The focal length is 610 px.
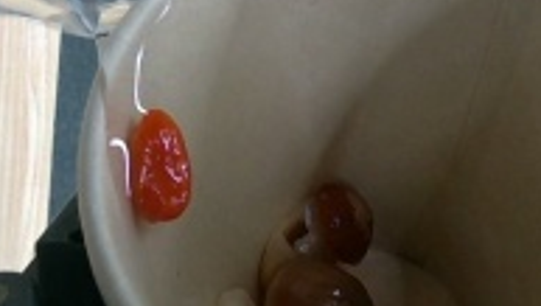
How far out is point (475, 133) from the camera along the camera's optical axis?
11.7 cm

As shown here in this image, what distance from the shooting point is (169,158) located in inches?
3.40

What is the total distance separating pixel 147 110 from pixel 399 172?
0.073 metres

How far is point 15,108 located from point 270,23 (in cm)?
40.4

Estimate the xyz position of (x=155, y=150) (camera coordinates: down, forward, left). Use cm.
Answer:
(0.0, 8.5, 1.6)

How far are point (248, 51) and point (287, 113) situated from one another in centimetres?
2.3

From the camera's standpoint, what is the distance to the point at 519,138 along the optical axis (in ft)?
0.336

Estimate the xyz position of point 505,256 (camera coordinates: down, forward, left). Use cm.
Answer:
(2.0, 11.5, -4.5)

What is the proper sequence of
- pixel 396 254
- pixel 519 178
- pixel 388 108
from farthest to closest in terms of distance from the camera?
pixel 396 254
pixel 388 108
pixel 519 178

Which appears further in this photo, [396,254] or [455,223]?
[396,254]

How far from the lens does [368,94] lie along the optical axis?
125 mm

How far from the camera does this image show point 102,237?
2.62 inches

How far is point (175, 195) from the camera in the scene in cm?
8.7

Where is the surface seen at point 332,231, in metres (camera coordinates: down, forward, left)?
(0.018, 0.137, -0.014)

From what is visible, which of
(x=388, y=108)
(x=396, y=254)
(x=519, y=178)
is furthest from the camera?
(x=396, y=254)

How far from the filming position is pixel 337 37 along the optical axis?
0.369ft

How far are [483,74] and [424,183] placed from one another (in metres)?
0.038

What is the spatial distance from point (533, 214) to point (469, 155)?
0.90 inches

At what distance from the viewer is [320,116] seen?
0.423 feet

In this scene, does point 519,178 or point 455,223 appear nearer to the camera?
point 519,178

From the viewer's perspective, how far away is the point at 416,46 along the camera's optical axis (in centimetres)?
11.3

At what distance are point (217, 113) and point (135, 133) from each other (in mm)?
25
